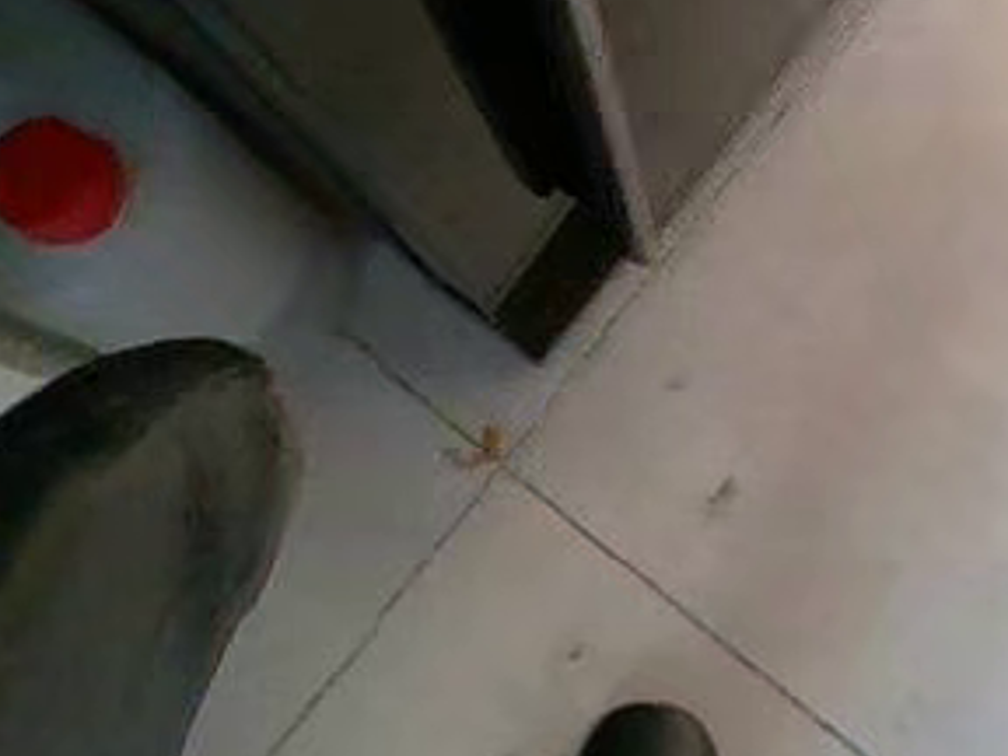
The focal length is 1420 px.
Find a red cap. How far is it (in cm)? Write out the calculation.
Location: (57, 159)
Endpoints: (25, 239), (81, 126)
Apparent size = √((81 − 25)² + (239 − 126)²) = 126 px
Real size ≈ 4.3 cm
Depth = focal length × real size / apparent size = 1420 × 4.3 / 126 = 48.5 cm
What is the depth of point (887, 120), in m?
0.672
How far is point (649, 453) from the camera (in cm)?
65.8
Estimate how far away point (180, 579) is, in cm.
8.7
